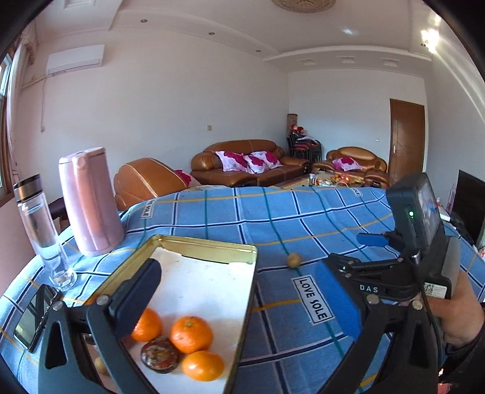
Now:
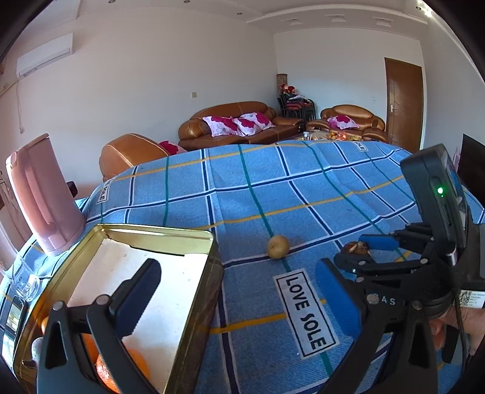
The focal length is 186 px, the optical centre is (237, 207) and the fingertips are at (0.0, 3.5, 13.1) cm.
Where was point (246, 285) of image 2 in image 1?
[273, 283]
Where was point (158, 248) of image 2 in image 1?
[206, 257]
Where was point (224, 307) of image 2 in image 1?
[260, 295]
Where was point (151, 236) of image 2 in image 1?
[205, 248]
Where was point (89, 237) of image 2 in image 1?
[147, 243]
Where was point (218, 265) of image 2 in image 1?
[257, 268]
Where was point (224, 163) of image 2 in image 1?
[251, 201]
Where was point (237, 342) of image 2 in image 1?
[271, 315]
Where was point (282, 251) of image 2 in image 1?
[297, 263]
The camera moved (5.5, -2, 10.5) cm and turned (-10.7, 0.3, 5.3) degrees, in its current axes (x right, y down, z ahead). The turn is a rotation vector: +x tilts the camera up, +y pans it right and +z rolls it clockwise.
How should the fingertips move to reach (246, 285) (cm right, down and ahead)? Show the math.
Match in image 1: (273, 283)
Lens distortion: small
With the camera's turn undone = (273, 283) rotated by (10.7, -0.3, -5.3) degrees = (275, 242)
Shift in y = 242 - 285 = -43 px
Pixels from centre = 242 - 207 = 35 px
Depth = (focal length * move down - pixels from centre * move ahead) / shift = (186 * (-2) - 35 * 10.5) / (-43) = (-372 - 367.5) / (-43) = -739.5 / (-43) = 17.2 cm
Right of the camera: about 0.9 cm
Down from the camera: about 7.7 cm
From the fingertips = (right, down, depth) - fingertips = (0.9, 7.7, 17.2) - (0.0, 3.5, 13.1) = (0.9, 4.2, 4.1) cm
Is that point where the fingertips would close? no
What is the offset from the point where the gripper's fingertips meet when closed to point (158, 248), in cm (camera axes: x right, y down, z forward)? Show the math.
Match in image 1: (206, 257)
Lens distortion: too large to triangulate
Estimated depth: about 22.0 cm
Right of the camera: about -10.2 cm
Down from the camera: about 5.3 cm
From the fingertips = (right, down, depth) - fingertips = (-10.2, 5.3, 22.0) - (0.0, 3.5, 13.1) = (-10.2, 1.8, 8.9) cm
Is that point where the fingertips would close? no
